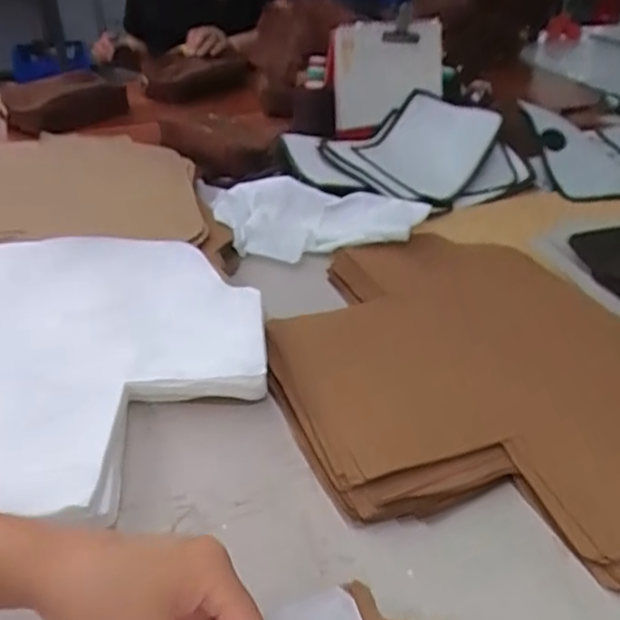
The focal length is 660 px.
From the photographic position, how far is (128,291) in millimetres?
588

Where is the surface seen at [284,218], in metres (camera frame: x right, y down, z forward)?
(-0.029, -0.103, 0.748)

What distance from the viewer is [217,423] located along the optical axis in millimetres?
531

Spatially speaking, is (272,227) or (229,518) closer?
(229,518)

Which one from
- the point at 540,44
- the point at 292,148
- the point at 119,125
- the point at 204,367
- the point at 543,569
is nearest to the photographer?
the point at 543,569

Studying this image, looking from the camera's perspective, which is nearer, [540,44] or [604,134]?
[604,134]

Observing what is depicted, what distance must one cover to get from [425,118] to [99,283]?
0.577 m

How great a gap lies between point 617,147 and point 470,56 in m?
0.310

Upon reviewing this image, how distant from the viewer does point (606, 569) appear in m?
0.416

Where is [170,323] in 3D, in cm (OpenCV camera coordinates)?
(-12.1, 1.2, 57.4)

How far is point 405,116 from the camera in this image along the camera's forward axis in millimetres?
950

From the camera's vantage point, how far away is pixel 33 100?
109.6 centimetres

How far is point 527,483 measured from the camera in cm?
47.7

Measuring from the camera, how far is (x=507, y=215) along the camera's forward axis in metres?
0.854

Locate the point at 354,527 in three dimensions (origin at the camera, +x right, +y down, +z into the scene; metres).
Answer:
(0.030, 0.145, 0.443)

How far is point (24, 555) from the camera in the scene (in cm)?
30.1

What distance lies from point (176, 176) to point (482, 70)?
642 millimetres

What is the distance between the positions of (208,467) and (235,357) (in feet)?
0.297

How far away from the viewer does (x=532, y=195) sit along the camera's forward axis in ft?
2.857

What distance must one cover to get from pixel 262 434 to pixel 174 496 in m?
0.084

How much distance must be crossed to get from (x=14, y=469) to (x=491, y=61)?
1.096m

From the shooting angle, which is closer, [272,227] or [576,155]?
[272,227]

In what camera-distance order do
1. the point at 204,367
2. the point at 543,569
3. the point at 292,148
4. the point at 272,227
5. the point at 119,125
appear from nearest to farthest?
the point at 543,569 → the point at 204,367 → the point at 272,227 → the point at 292,148 → the point at 119,125
